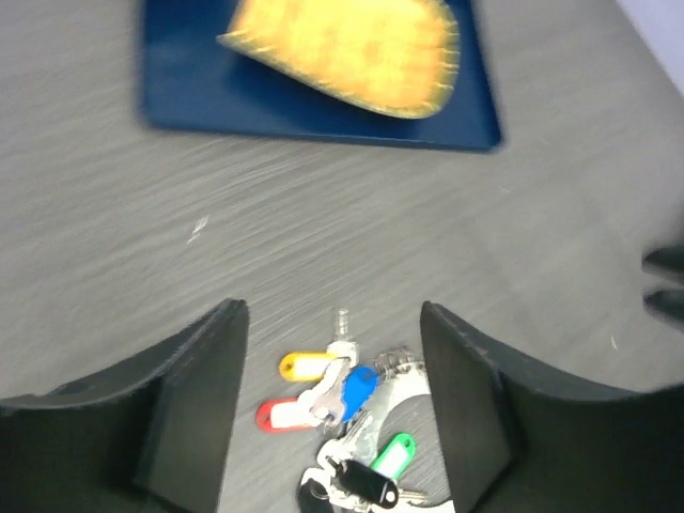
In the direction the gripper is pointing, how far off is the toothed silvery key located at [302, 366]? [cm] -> The remaining forward travel before the fingers are even with the toothed silvery key located at [302, 366] is 6.2 centimeters.
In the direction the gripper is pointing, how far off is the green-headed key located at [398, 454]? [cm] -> The remaining forward travel before the fingers are even with the green-headed key located at [398, 454] is 0.9 centimeters.
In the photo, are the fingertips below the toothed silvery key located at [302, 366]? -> No.
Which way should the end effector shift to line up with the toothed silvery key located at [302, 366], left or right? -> The lateral correction needed for the toothed silvery key located at [302, 366] is to the left.
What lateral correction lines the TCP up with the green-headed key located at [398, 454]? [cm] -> The side offset from the fingertips to the green-headed key located at [398, 454] works out to 4.7 centimeters right.
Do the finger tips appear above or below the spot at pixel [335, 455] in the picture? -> The finger tips appear above the spot at pixel [335, 455] in the picture.
